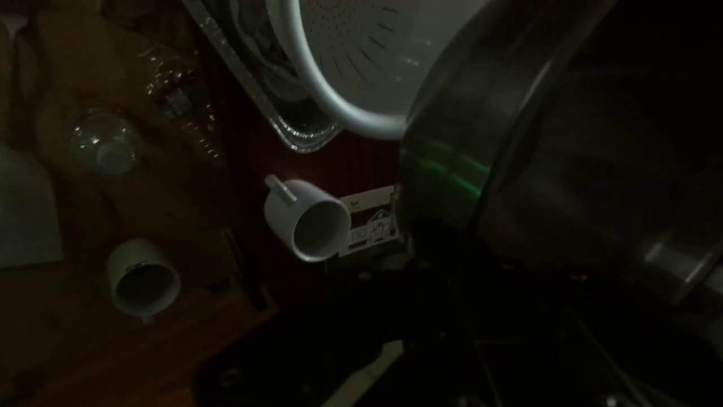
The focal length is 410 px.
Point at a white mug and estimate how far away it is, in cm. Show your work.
Location: (319, 238)
Opposite edges: (267, 197), (343, 243)
Size in the image = sqrt((343 - 267)^2 + (243 - 197)^2) = 89 px
Actual size: about 11.5 cm
Depth = focal length * actual size / size in the image = 410 * 11.5 / 89 = 53.0 cm
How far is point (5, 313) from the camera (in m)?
0.561
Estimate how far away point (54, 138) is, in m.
0.514
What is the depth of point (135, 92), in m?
0.544
